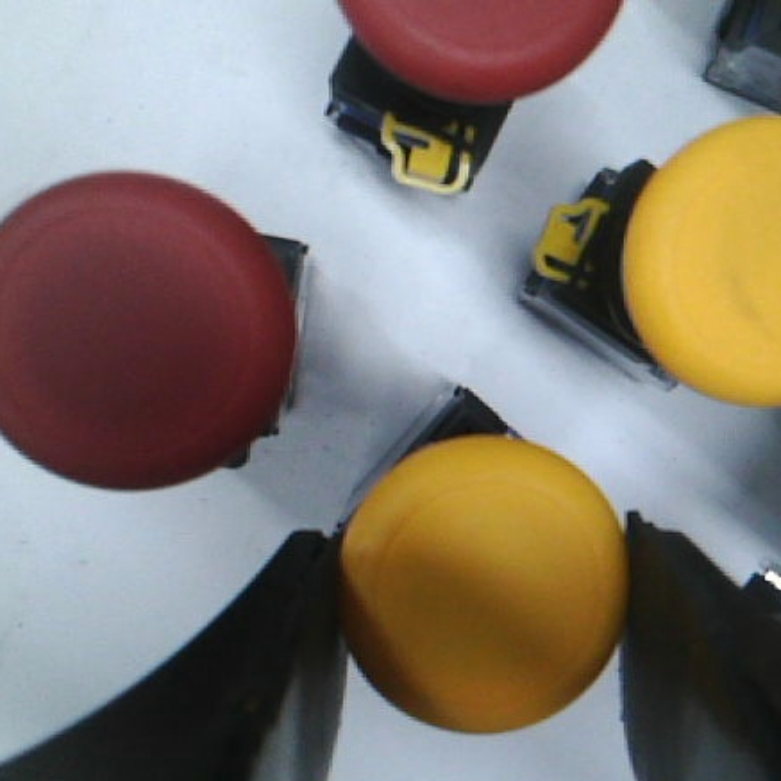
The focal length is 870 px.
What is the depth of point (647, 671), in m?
0.11
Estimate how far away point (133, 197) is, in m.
0.10
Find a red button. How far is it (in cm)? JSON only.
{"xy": [127, 326], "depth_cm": 10.3}
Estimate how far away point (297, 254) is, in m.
0.15
